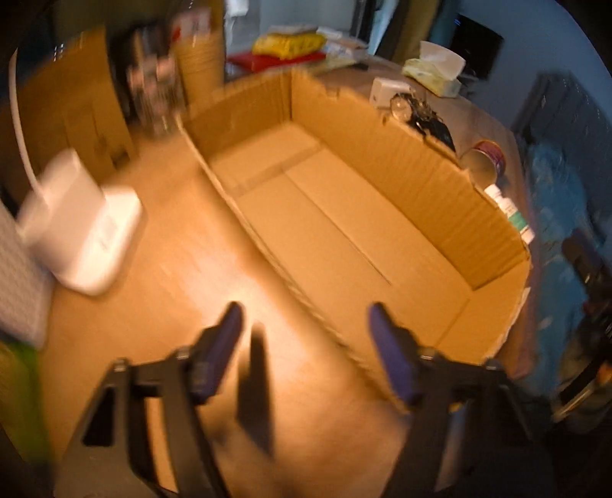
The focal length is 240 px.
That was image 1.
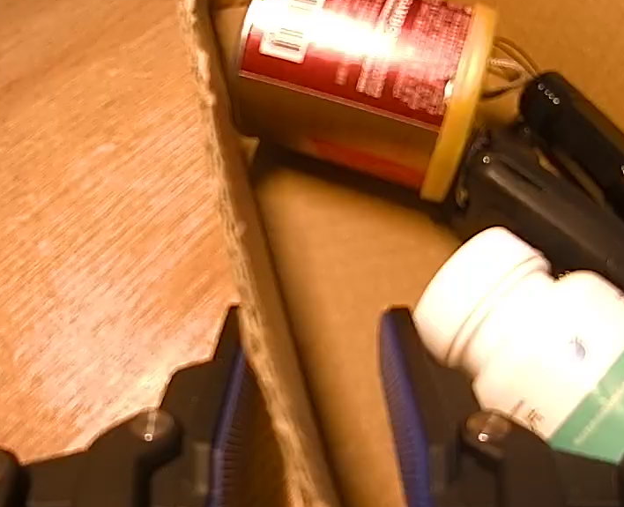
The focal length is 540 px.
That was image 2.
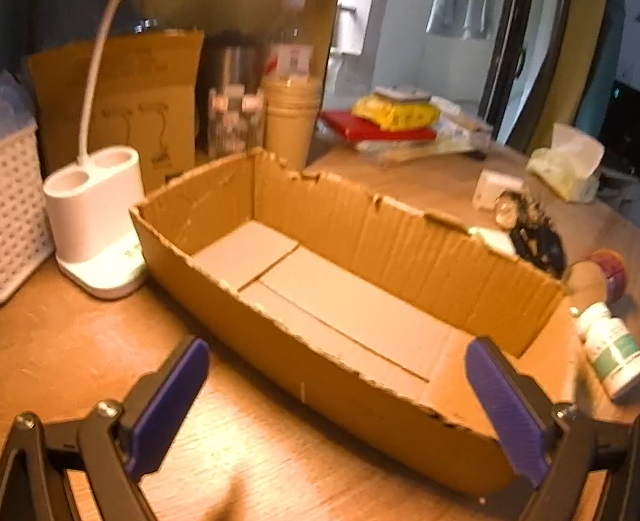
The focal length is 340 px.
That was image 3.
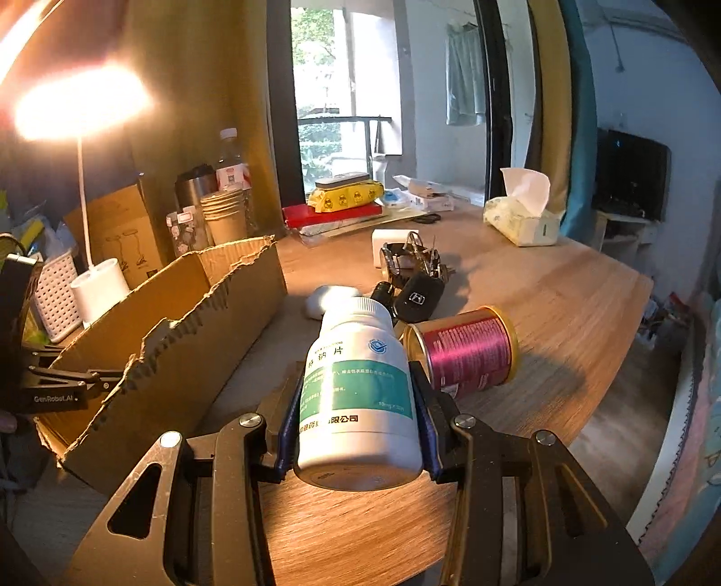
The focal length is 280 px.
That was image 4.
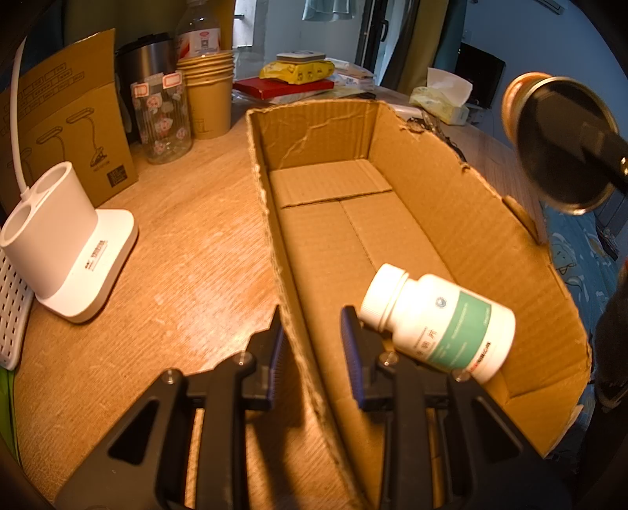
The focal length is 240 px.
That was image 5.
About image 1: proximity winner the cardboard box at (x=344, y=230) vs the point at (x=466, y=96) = cardboard box at (x=344, y=230)
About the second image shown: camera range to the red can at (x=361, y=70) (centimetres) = 12
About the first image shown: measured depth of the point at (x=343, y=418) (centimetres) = 11
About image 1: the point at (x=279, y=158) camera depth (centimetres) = 21
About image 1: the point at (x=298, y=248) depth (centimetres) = 17
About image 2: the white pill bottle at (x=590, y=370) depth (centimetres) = 9
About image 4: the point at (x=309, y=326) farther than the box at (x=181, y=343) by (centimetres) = 12
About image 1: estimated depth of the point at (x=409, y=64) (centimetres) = 38
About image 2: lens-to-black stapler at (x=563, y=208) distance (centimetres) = 12
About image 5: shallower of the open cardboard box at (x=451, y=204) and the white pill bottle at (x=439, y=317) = white pill bottle
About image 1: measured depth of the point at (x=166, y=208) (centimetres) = 18
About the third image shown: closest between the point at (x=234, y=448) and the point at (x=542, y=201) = point at (x=234, y=448)
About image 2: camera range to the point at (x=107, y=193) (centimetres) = 15
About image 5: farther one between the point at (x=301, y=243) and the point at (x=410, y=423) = point at (x=301, y=243)
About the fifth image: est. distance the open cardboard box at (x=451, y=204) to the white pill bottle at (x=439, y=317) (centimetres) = 9
